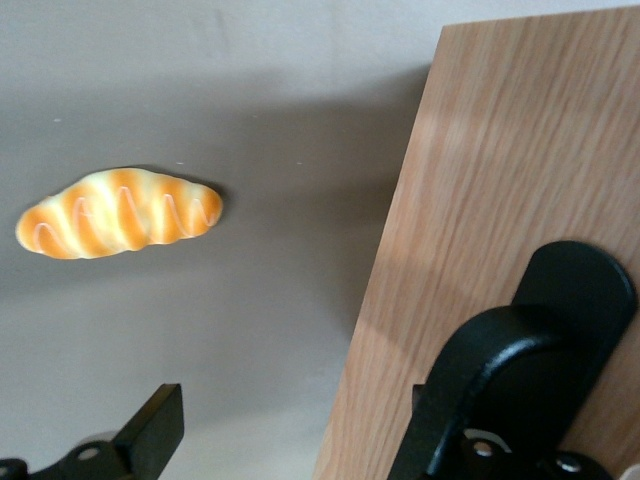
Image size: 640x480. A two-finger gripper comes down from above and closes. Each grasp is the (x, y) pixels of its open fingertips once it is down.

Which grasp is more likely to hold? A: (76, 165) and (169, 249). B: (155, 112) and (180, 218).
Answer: A

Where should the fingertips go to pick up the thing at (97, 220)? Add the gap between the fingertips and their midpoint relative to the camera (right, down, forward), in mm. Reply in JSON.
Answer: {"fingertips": [[115, 152], [138, 252]], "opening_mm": 80, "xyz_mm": [-148, -31, 292]}

